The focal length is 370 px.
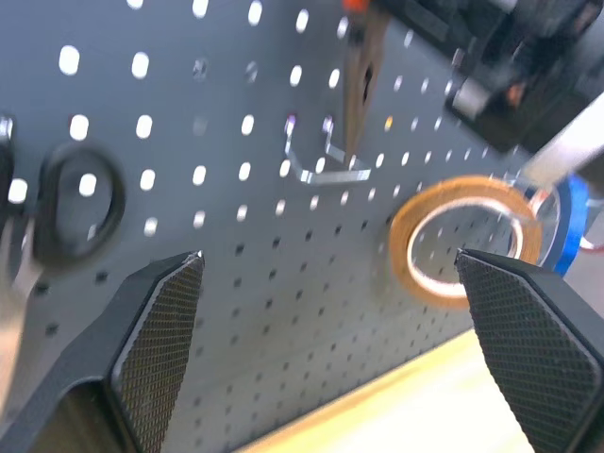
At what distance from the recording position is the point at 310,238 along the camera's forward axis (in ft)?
0.745

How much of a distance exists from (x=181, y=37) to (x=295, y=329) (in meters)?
0.197

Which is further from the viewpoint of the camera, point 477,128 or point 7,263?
point 7,263

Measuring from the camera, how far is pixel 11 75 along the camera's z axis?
0.121 m

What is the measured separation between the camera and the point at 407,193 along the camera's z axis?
25.7cm

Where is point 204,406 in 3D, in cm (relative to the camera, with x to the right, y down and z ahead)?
(-6.8, 12.2, 25.6)

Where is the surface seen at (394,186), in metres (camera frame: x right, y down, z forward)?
(0.060, -0.029, 0.246)

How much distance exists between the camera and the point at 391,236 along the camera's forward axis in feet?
0.889

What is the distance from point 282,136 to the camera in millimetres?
183

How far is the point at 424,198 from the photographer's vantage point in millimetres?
256

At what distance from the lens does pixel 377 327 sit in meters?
0.331

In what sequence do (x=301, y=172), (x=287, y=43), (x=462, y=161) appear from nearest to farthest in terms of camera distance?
(x=287, y=43) → (x=301, y=172) → (x=462, y=161)

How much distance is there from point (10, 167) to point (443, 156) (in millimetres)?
240

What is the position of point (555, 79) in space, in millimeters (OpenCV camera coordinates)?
(67, -40, 97)

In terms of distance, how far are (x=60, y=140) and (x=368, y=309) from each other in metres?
0.244

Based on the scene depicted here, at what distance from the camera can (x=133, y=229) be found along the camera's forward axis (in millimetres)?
163

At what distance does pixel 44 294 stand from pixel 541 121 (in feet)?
0.628

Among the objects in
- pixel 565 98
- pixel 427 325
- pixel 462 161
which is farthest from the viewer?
pixel 427 325

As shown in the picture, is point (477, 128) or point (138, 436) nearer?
point (138, 436)

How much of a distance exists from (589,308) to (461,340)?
0.419m

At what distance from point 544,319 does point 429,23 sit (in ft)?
0.295

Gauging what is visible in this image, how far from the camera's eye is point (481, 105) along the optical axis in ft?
0.368

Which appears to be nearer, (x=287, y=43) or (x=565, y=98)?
(x=565, y=98)
